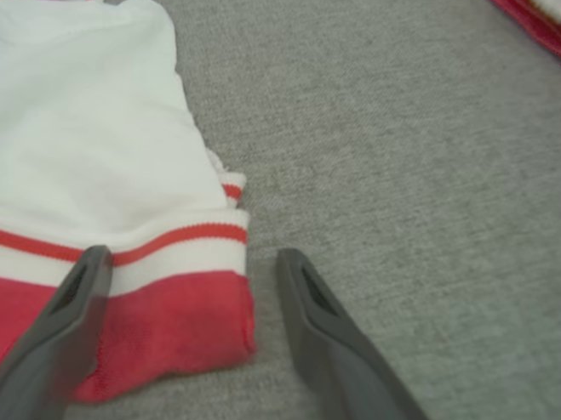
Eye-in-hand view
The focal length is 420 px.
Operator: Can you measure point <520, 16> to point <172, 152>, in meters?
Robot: 0.130
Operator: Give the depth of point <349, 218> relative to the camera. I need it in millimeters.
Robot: 110
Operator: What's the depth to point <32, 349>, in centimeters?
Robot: 6.5
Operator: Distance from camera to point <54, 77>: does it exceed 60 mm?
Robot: Yes.
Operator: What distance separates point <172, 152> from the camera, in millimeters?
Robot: 112
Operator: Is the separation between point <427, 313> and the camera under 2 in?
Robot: No.
